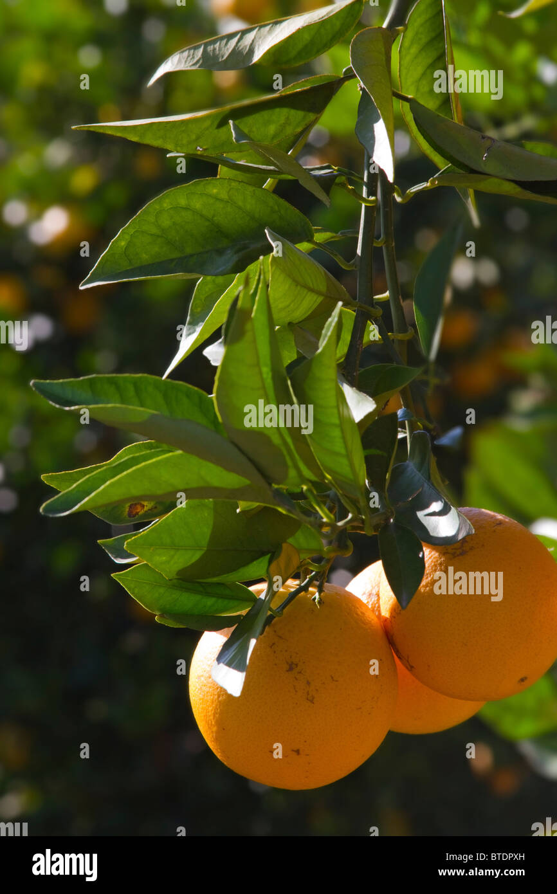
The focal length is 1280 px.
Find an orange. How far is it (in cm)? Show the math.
Pixel: (300, 694)
Endpoints: (218, 756), (381, 631)
Size in pixels = √((381 - 218)² + (756 - 631)²) = 205 px
Real size ≈ 7.5 cm
Distance = focal length × real size / size in pixels = 1280 × 7.5 / 205 = 46.8 cm
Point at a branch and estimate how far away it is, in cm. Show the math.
Pixel: (362, 273)
Endpoints: (353, 384), (368, 153)
Size in pixels = √((368 - 353)² + (384 - 153)²) = 231 px
Real size ≈ 8.5 cm
Distance = focal length × real size / size in pixels = 1280 × 8.5 / 231 = 47.1 cm
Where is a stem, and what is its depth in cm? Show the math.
Pixel: (392, 283)
Endpoints: (382, 171), (408, 449)
Size in pixels = √((408 - 382)² + (449 - 171)²) = 279 px
Real size ≈ 10.7 cm
Distance = focal length × real size / size in pixels = 1280 × 10.7 / 279 = 49.1 cm
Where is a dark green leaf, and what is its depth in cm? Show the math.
Pixel: (247, 116)
Endpoints: (76, 128), (344, 80)
Size in pixels = √((344 - 76)² + (128 - 80)²) = 272 px
Real size ≈ 10.2 cm
Distance = focal length × real size / size in pixels = 1280 × 10.2 / 272 = 48.0 cm
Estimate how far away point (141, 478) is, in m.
0.396
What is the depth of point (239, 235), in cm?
45.8
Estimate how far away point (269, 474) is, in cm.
41.0
